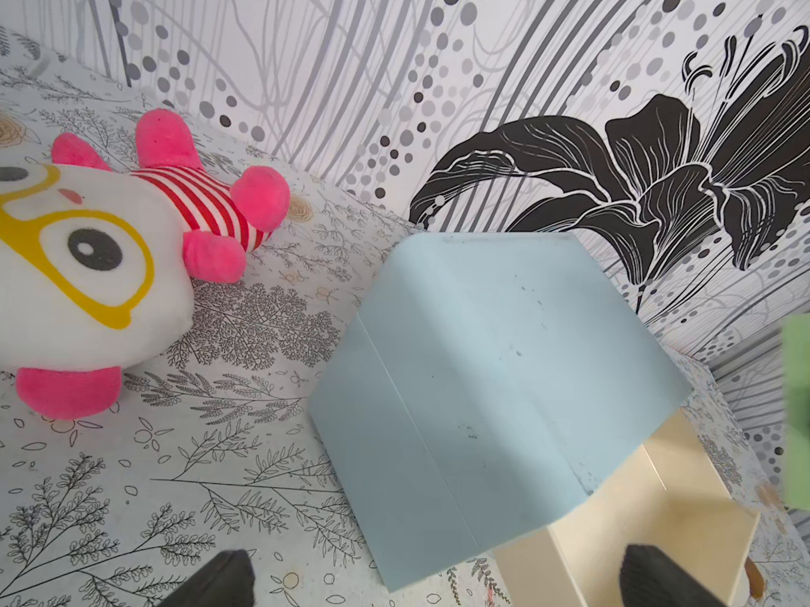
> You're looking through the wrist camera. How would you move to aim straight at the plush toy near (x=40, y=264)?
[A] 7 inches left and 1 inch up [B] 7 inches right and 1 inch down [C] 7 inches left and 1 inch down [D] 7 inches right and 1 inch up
A
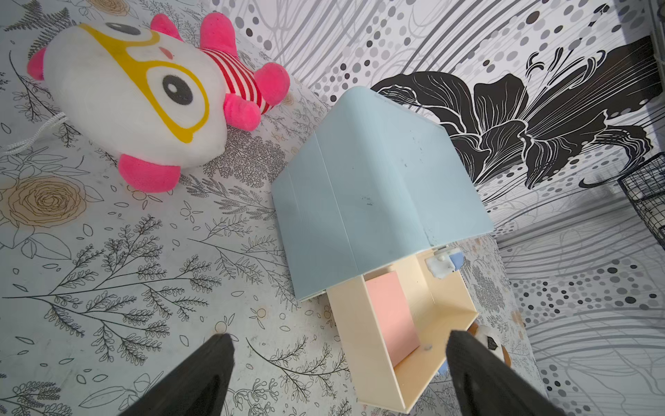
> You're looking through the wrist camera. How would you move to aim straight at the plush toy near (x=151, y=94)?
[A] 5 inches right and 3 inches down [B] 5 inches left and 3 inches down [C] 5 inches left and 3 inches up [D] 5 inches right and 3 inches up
C
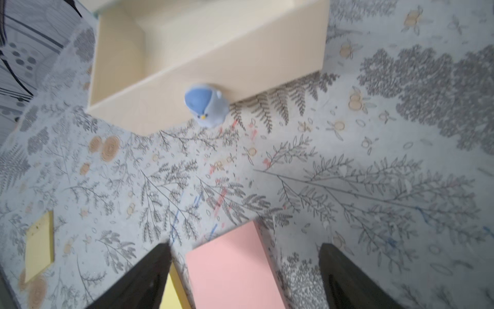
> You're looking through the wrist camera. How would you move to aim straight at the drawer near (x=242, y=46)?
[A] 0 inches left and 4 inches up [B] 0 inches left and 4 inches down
A
